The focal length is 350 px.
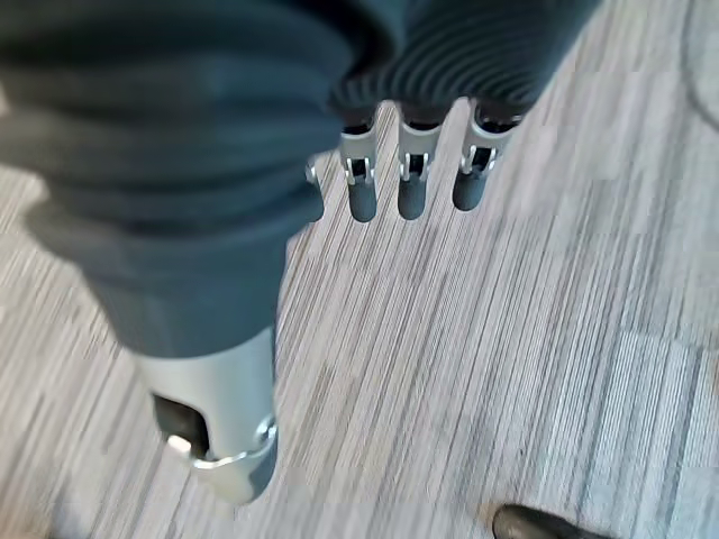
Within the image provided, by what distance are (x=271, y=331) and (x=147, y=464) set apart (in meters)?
0.981

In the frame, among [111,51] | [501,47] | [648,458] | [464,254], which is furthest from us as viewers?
[464,254]

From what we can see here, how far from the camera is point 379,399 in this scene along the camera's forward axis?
2.134 ft

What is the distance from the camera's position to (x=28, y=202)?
153.9 centimetres

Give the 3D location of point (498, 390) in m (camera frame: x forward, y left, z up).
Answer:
(0.583, -0.255, -0.171)

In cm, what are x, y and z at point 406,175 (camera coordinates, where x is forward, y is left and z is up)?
(16.5, -2.9, 5.1)

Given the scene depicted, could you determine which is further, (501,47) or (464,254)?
(464,254)

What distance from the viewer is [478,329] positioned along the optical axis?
0.612 meters

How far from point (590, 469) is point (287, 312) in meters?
0.591

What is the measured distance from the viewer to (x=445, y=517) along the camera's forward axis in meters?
0.563

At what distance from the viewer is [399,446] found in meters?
0.616

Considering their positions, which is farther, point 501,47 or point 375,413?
point 375,413

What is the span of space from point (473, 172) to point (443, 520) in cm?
59.8

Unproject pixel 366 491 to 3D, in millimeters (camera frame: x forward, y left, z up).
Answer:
(616, -42, -355)

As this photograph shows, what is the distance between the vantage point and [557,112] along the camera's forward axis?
664 mm

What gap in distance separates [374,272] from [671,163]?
1.689ft

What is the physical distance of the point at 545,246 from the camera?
0.606 m

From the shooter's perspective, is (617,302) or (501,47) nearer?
(501,47)

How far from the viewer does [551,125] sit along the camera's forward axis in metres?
0.662

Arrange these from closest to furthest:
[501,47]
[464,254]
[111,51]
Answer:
1. [111,51]
2. [501,47]
3. [464,254]

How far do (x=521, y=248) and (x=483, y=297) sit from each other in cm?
10.6

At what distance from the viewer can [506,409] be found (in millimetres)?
571

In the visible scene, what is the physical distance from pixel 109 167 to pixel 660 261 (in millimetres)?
707
